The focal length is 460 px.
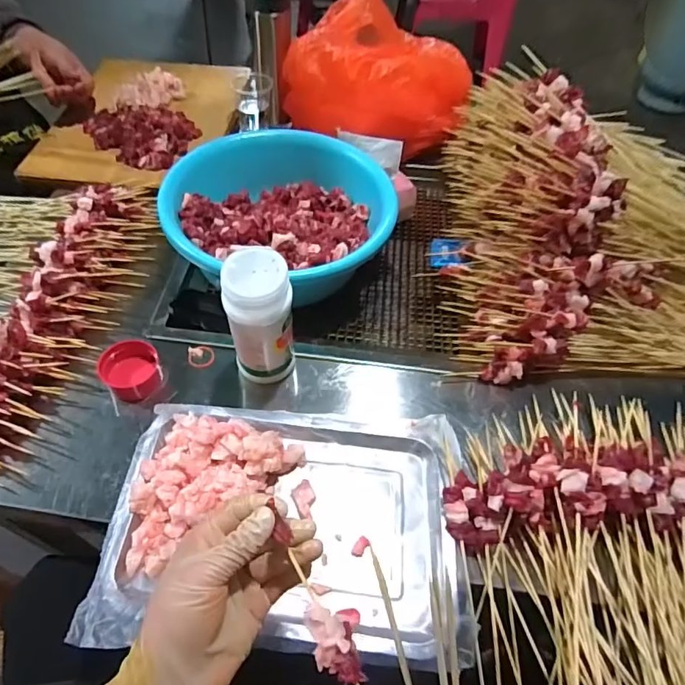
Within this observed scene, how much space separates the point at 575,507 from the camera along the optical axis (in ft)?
1.29

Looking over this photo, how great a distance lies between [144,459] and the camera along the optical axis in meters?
0.43

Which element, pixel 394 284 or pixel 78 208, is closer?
pixel 78 208

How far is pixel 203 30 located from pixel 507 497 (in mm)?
2184

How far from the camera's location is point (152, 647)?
225 mm

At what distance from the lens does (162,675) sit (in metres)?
0.22

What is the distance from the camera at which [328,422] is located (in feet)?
1.58

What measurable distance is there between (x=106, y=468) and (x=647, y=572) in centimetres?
50.3

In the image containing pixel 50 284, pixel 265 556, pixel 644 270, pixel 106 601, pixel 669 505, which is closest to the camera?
pixel 265 556

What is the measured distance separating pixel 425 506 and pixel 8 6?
1.17m

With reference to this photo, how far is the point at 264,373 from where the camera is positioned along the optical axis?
20.53 inches

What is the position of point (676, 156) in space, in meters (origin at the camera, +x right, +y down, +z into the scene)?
(0.487, -0.268, 0.779)

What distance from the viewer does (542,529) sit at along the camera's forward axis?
41.6 centimetres

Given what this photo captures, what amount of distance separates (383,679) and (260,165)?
747 mm

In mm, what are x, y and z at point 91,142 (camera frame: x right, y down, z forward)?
(-422, -331, 761)

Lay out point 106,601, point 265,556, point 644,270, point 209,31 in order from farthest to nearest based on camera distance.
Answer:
1. point 209,31
2. point 644,270
3. point 106,601
4. point 265,556

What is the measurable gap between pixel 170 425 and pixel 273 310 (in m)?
0.17

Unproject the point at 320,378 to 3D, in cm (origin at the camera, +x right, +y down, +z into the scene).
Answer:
(-2.8, 4.4, 53.4)

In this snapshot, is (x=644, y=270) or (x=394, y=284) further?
(x=394, y=284)

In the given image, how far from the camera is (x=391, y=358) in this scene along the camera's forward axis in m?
0.56

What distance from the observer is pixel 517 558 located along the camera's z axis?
418 millimetres

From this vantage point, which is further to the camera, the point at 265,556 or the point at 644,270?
the point at 644,270

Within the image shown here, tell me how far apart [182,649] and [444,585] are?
0.800 feet
